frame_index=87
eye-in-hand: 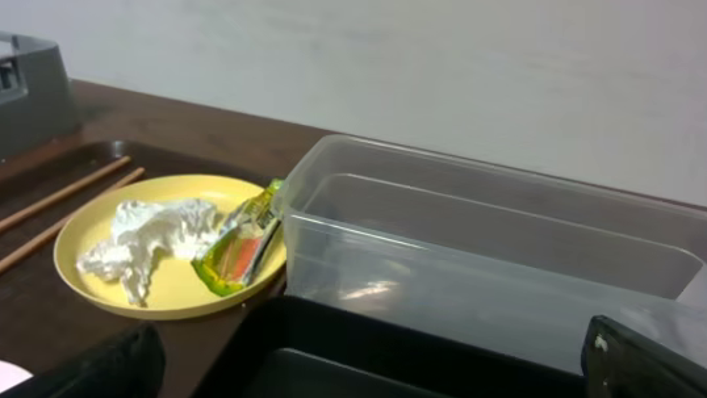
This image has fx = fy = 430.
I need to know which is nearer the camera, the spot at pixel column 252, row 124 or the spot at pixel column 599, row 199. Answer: The spot at pixel column 599, row 199, by the look of it.
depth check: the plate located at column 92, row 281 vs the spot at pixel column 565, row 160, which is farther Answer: the spot at pixel column 565, row 160
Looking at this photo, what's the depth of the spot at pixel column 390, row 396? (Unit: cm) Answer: 26.6 cm or so.
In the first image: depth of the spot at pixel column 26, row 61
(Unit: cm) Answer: Depth: 47.9 cm.
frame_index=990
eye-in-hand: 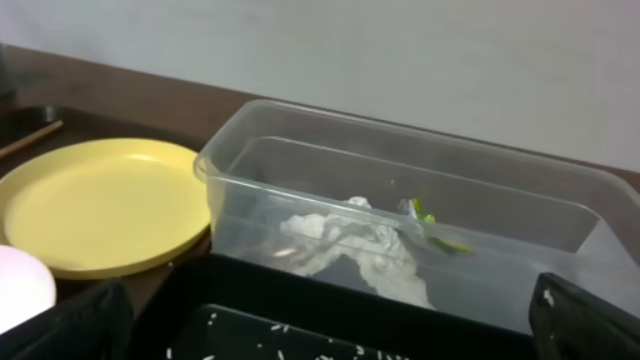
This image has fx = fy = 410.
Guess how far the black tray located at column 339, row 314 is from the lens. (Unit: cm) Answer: Roughly 27.1 cm from the viewpoint.
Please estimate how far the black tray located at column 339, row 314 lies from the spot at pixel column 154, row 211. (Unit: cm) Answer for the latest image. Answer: Roughly 19.2 cm in a straight line.
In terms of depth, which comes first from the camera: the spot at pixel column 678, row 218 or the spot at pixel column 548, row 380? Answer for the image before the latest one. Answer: Should be the spot at pixel column 548, row 380.
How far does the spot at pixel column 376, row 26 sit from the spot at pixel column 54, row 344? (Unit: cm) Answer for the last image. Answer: Looks like 53.8 cm.
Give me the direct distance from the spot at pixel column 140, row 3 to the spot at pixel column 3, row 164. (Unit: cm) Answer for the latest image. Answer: Approximately 32.2 cm.
